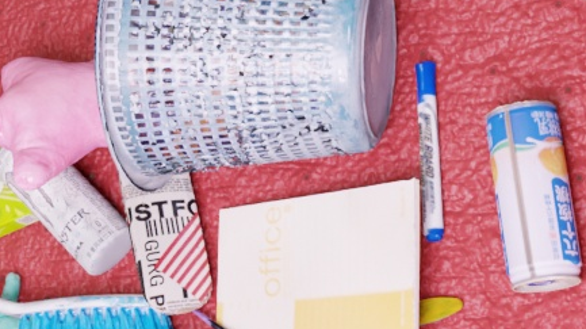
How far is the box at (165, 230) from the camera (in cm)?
108.3
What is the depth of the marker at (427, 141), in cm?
98.7
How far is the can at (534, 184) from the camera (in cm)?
91.6
